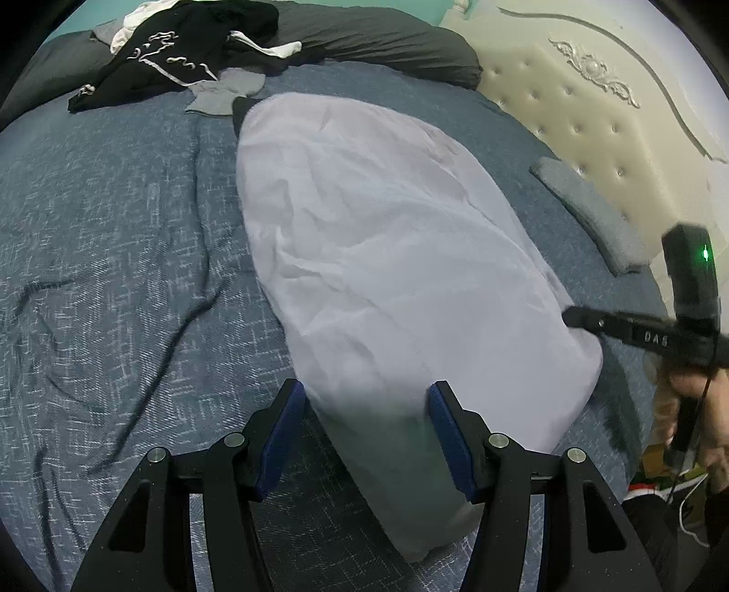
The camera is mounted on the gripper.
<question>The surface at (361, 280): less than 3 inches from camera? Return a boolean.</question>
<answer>false</answer>
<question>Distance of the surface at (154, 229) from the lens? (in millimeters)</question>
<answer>156 millimeters</answer>
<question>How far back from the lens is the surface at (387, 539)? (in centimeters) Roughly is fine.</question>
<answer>11 centimeters</answer>
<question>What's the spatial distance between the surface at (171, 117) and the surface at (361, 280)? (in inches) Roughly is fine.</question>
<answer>14 inches</answer>
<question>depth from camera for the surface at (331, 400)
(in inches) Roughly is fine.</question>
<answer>5 inches</answer>
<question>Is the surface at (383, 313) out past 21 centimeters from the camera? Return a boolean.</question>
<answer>false</answer>
